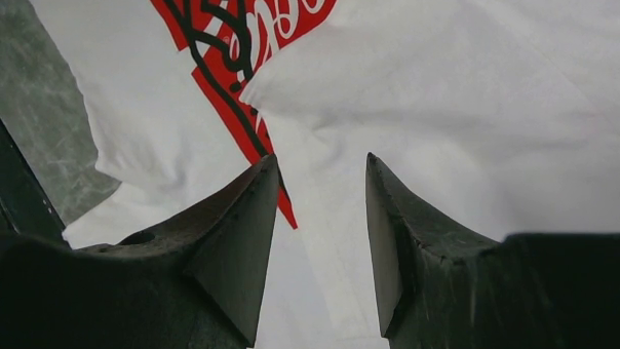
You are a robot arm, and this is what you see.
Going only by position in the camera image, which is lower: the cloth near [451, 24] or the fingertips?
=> The fingertips
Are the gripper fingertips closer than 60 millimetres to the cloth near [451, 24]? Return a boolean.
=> False
